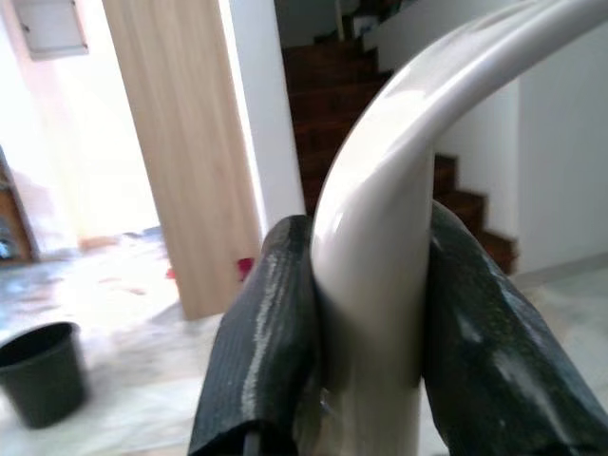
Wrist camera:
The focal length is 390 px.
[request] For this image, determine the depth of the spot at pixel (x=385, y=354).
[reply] Somewhere near 6.9 centimeters.
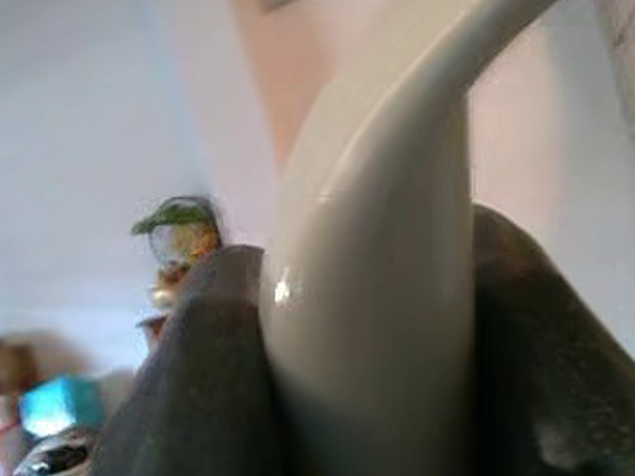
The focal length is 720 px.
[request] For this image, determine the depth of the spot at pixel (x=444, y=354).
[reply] Somewhere near 6.6 centimeters.
